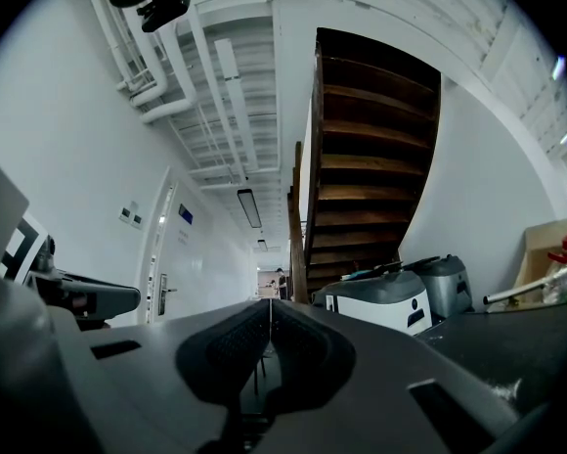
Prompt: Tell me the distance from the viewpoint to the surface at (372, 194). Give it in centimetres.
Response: 128.8 centimetres or so.

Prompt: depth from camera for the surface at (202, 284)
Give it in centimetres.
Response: Its depth is about 161.6 centimetres.

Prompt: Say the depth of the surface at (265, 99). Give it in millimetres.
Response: Its depth is about 1079 millimetres.

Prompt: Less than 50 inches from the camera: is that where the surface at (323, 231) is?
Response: nope

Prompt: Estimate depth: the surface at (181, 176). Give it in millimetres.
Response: 1343 millimetres from the camera.

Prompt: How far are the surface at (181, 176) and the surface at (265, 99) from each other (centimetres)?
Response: About 115.8 centimetres apart.

